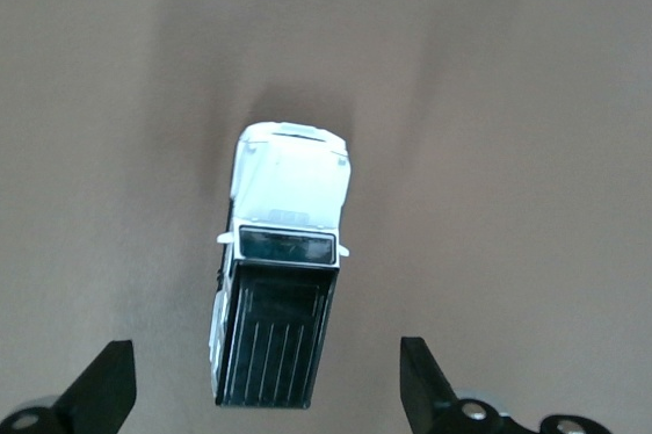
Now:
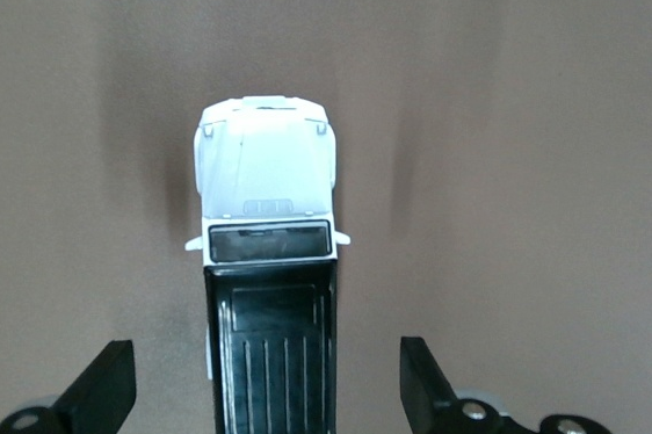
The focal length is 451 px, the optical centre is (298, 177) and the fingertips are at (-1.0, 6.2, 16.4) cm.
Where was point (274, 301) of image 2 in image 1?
[285, 293]
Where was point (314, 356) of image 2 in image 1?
[307, 341]
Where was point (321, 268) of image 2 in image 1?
[326, 274]
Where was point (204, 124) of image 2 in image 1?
[248, 141]
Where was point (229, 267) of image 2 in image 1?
[254, 262]
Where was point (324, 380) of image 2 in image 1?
[310, 360]
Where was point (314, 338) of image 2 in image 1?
[310, 327]
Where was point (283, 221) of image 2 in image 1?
[299, 230]
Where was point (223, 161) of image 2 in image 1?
[259, 175]
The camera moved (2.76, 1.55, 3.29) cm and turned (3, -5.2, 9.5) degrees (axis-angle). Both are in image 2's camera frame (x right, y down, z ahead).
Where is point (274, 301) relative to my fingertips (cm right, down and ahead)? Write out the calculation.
In image 1: (285, 293)
Lens distortion: small
With the camera's turn undone = (285, 293) rotated by (-3, 5.2, -9.5) degrees = (348, 316)
Parallax in x = 348 - 274 = 74 px
Pixels from centre = 348 - 298 = 50 px
Depth = (focal length * move right - pixels from centre * move ahead) / parallax = (451 * 2.76 - 50 * 3.29) / 74 = (1244.76 - 164.5) / 74 = 1080.26 / 74 = 14.6 cm
Right of the camera = (x - centre x) * depth / focal length = (274 - 298) * 14.6 / 451 = -0.8 cm
Down from the camera = (y - centre y) * depth / focal length = (301 - 177) * 14.6 / 451 = 4.0 cm
Offset = (right, down, depth) - fingertips = (-0.8, 4.0, 14.6) - (-1.0, 6.2, 16.4) = (0.2, -2.2, -1.8) cm
If I closed now, would that point be between the fingertips? no
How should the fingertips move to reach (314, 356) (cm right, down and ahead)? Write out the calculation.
In image 1: (307, 341)
Lens distortion: small
With the camera's turn undone = (307, 341) rotated by (-3, 5.2, -9.5) degrees = (378, 362)
Parallax in x = 378 - 314 = 64 px
Pixels from centre = 378 - 298 = 80 px
Depth = (focal length * move right - pixels from centre * move ahead) / parallax = (451 * 2.76 - 80 * 3.29) / 64 = (1244.76 - 263.2) / 64 = 981.56 / 64 = 15.3 cm
Right of the camera = (x - centre x) * depth / focal length = (314 - 298) * 15.3 / 451 = 0.5 cm
Down from the camera = (y - centre y) * depth / focal length = (356 - 177) * 15.3 / 451 = 6.1 cm
Offset = (right, down, depth) - fingertips = (0.5, 6.1, 15.3) - (-1.0, 6.2, 16.4) = (1.5, -0.1, -1.1) cm
If I closed now, would that point be between the fingertips? yes
